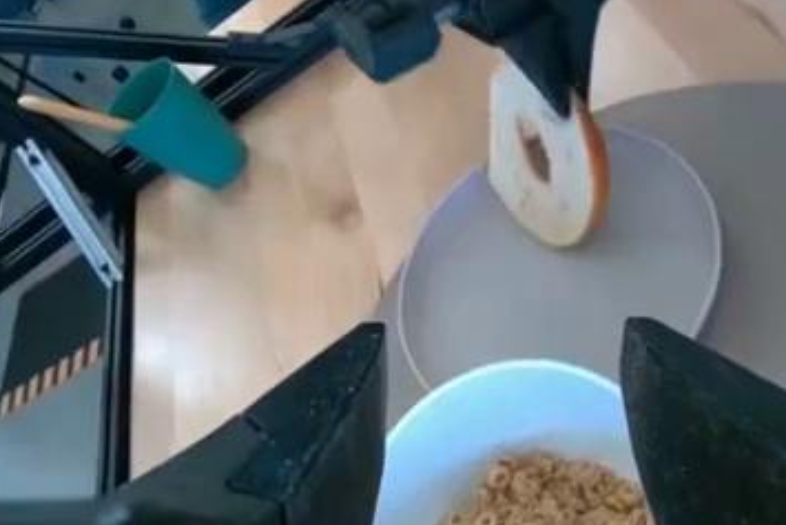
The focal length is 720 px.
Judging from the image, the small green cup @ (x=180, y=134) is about 12cm long.
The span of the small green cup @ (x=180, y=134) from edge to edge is 7cm.
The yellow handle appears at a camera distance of 52cm.
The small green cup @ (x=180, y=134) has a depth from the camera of 58cm.
